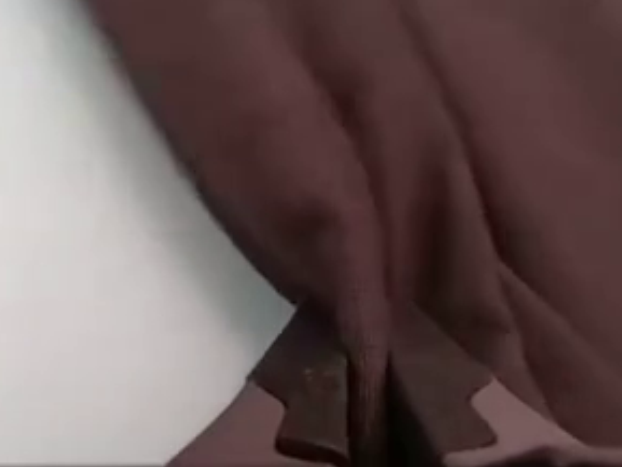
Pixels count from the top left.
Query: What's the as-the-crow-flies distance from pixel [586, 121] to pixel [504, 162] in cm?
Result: 2.3 centimetres
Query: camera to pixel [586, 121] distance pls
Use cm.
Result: 14.9 centimetres
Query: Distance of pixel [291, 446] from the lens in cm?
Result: 6.2 centimetres
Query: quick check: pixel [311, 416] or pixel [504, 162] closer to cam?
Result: pixel [311, 416]
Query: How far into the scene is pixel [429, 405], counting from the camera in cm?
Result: 7.0 centimetres
